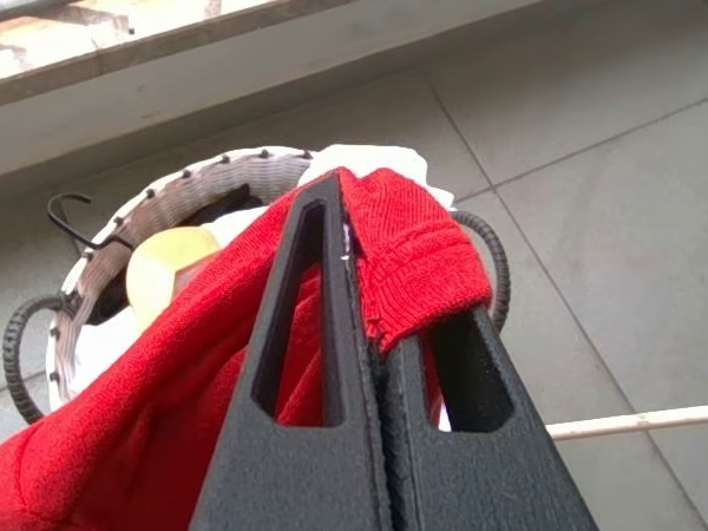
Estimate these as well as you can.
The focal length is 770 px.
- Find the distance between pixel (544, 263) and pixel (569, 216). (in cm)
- 9.5 cm
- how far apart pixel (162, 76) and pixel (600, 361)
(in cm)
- 73.1 cm
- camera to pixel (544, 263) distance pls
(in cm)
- 117.8 cm
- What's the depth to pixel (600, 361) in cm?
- 113.7 cm
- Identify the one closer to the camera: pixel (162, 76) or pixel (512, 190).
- pixel (162, 76)
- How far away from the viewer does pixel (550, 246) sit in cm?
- 118.7 cm
